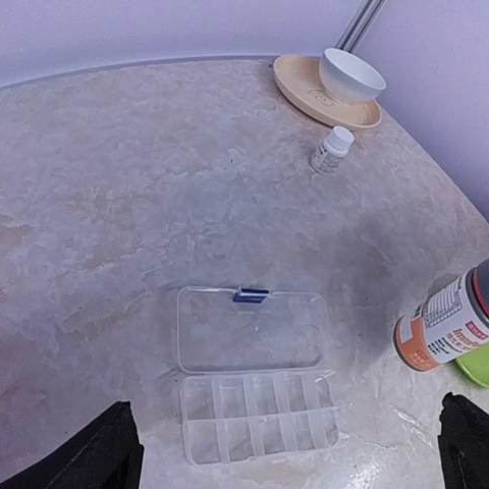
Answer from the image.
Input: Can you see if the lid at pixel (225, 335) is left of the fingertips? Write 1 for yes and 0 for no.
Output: 1
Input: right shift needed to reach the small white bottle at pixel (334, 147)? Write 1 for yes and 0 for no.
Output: 1
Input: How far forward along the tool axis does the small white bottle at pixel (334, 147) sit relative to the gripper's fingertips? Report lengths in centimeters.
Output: 36.4cm
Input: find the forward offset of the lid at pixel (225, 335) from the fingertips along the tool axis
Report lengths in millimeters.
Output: 156mm
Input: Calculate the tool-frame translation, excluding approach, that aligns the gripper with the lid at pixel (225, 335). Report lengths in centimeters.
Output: left: 4.7cm; down: 10.0cm
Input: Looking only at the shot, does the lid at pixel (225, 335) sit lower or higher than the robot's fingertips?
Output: higher
